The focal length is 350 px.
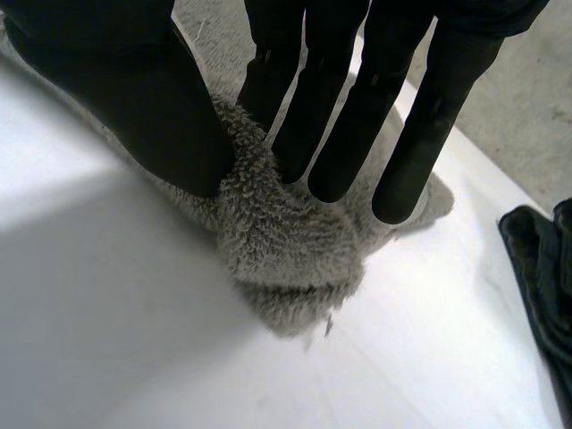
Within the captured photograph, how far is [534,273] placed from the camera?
0.941 feet

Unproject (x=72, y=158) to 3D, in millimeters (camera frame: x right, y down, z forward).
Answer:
(-77, -19, 128)

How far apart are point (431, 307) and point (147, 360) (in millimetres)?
159

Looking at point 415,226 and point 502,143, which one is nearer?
point 415,226

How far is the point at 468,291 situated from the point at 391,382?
11.8 cm

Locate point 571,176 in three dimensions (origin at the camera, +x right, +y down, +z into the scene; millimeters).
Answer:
(445, -54, 538)

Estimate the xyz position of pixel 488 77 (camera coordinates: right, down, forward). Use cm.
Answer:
(32.0, -20.9, 54.2)

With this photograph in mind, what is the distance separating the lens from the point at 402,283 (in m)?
0.200

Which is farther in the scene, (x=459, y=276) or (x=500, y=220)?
(x=500, y=220)

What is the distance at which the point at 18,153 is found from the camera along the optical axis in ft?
0.388

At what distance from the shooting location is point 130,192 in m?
0.134

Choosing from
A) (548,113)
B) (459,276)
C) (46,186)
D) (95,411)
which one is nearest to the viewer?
(95,411)

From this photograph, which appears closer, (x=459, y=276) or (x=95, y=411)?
(x=95, y=411)

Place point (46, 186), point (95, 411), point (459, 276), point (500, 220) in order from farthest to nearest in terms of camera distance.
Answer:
point (500, 220) > point (459, 276) > point (46, 186) > point (95, 411)

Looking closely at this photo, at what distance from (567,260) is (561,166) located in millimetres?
349

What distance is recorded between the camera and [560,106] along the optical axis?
513 mm

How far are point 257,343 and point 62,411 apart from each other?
0.201 ft

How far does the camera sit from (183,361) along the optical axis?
4.38 inches

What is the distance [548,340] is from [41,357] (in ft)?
0.984

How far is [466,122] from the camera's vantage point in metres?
0.580

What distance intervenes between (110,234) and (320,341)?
9.1cm

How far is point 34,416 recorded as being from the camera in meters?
0.087

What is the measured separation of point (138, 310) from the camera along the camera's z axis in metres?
0.112
